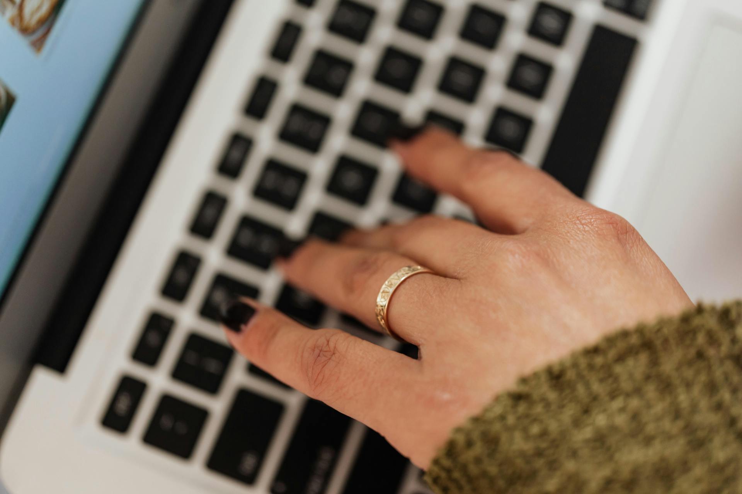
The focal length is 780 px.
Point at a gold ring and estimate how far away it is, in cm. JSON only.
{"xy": [390, 292], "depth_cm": 22.0}
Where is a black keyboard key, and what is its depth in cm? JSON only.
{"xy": [590, 109], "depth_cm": 24.7}
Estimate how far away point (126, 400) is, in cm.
23.0
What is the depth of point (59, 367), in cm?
23.2
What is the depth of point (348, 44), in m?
0.246
